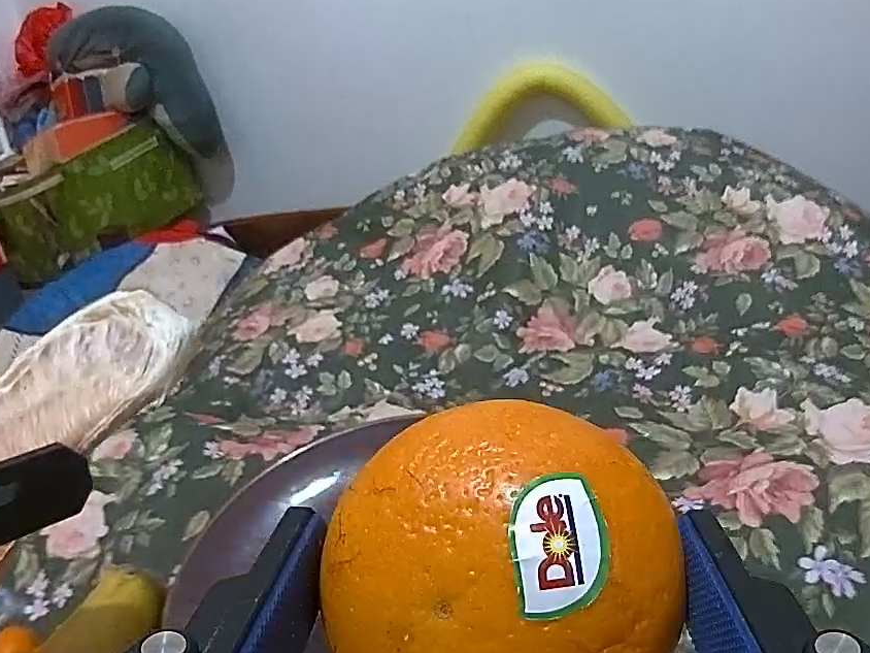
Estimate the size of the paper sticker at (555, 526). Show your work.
True size: about 2.1 cm
Edges: (545, 475), (572, 611)
Size in the image = sqrt((572 - 545)^2 + (611 - 475)^2) = 139 px
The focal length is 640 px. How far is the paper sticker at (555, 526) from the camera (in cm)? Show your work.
Distance from the camera = focal length * true size / size in the image = 640 * 2.1 / 139 = 9.7 cm
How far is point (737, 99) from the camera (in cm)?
124.6
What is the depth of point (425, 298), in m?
0.524
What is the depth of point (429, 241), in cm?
57.2
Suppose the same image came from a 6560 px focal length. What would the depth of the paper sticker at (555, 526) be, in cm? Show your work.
Distance from the camera = focal length * true size / size in the image = 6560 * 2.1 / 139 = 99.1 cm
